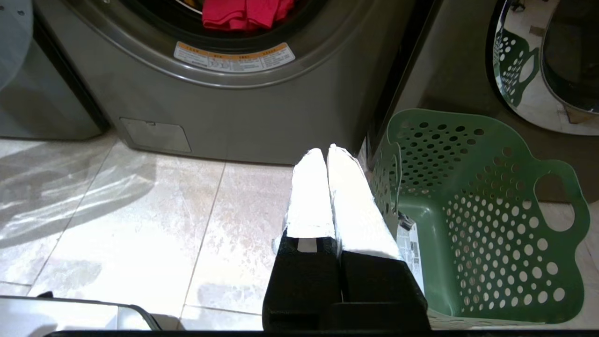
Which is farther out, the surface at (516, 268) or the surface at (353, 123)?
the surface at (353, 123)

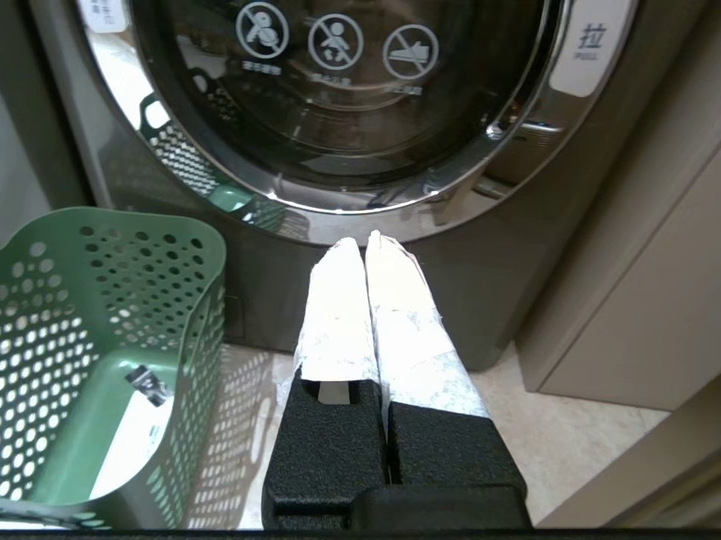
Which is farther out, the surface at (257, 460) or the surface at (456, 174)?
the surface at (257, 460)

